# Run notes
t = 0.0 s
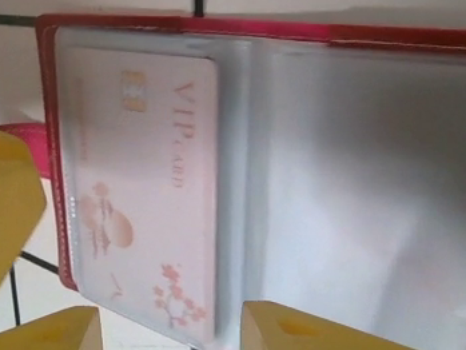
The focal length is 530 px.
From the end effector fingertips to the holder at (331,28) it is 0.076 m.
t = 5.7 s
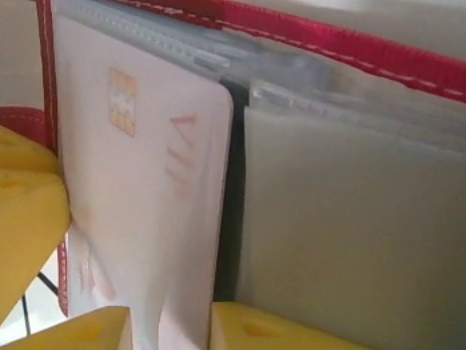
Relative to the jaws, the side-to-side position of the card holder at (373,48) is 0.026 m right.
